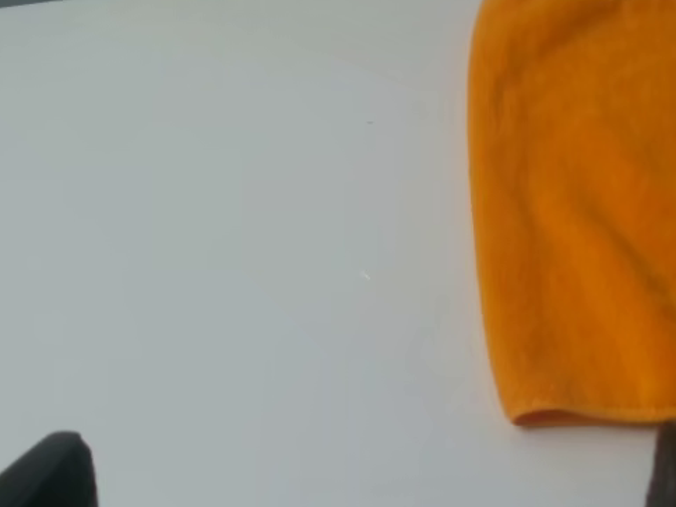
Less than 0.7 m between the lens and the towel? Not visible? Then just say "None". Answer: Yes.
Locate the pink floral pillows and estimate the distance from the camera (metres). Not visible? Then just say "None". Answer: None
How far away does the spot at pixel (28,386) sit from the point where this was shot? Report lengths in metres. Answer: 0.427
